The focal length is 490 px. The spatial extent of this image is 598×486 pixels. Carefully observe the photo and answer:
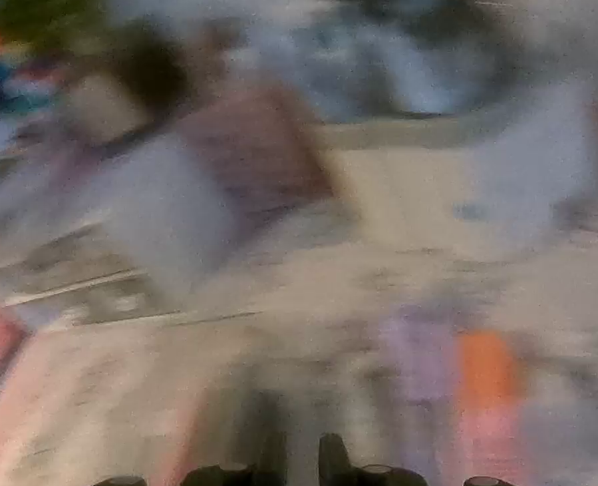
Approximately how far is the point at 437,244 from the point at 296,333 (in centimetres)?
9.1

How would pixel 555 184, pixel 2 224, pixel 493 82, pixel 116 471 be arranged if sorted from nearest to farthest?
pixel 493 82, pixel 555 184, pixel 116 471, pixel 2 224

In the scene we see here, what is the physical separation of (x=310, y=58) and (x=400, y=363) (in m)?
0.143

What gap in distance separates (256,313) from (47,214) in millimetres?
171

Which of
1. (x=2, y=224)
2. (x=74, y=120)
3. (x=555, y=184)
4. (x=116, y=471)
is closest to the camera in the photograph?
(x=555, y=184)

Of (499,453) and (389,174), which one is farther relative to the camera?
(389,174)

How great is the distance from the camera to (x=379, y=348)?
0.768 ft

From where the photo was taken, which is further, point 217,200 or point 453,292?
point 217,200

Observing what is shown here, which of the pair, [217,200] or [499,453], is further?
[217,200]

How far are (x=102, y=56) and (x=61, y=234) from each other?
0.123 m

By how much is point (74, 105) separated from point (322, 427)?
274 mm

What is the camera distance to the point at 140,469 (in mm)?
249

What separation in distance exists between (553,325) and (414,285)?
0.259ft

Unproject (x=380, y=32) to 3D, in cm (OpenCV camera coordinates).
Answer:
(3.4, -9.0, 19.6)

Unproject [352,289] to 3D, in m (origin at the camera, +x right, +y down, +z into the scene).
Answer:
(0.030, 0.026, 0.277)

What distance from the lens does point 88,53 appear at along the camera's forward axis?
308 millimetres

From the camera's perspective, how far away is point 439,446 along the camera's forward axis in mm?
185

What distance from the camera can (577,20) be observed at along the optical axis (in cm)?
26.2

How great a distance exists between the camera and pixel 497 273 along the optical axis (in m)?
0.235

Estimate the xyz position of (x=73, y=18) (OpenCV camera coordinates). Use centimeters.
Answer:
(-15.1, -16.0, 29.1)

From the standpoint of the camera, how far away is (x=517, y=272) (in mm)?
230

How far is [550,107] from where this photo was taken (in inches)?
7.73

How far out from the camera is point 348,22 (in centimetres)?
19.9
